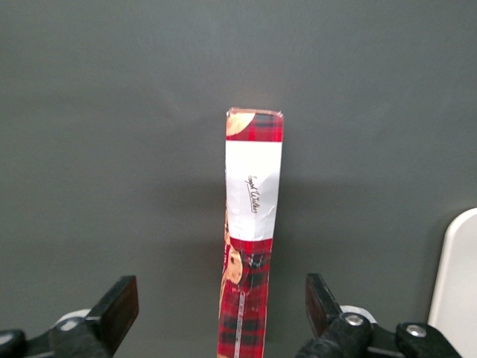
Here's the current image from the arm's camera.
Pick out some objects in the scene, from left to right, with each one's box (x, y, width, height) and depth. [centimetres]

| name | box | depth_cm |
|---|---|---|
| red plaid cookie box | [218, 108, 65, 250] | 23.7 |
| white plastic tray | [429, 208, 48, 150] | 33.2 |

